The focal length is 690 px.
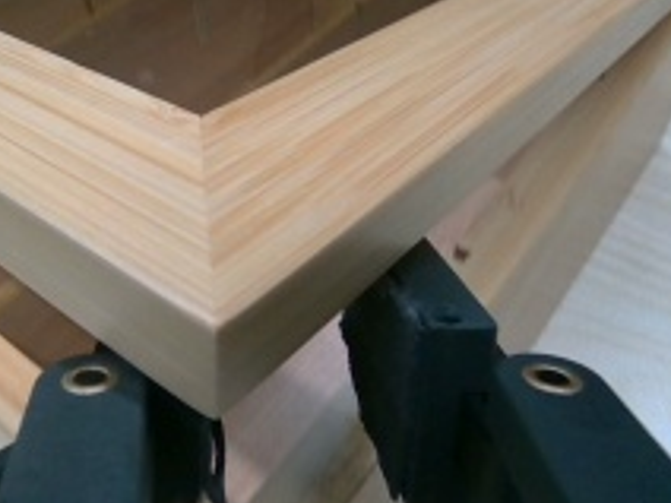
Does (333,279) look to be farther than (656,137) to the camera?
No

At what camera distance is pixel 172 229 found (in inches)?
2.63

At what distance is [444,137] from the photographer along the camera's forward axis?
0.275 ft

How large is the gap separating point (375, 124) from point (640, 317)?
0.165 metres

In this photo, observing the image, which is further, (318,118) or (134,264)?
(318,118)

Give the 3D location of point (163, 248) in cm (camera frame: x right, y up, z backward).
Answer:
(-1.7, 0.0, -6.5)

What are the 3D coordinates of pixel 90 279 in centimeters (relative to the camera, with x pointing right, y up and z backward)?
(-2.5, -0.3, -6.7)

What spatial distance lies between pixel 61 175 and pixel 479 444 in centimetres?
5.4

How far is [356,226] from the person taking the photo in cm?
7.1

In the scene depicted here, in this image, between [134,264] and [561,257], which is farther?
[561,257]

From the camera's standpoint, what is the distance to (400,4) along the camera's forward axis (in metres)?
0.219

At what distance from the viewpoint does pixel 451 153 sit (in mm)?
83

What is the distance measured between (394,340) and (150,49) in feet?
0.608

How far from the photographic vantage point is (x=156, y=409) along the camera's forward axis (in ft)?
0.237

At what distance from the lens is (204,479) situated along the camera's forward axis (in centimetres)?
7.7

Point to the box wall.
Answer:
[583,143]

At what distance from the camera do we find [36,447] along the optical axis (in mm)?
58

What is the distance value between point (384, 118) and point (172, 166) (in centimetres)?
2.7

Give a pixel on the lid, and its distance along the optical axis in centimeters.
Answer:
(219, 191), 7.2 centimeters
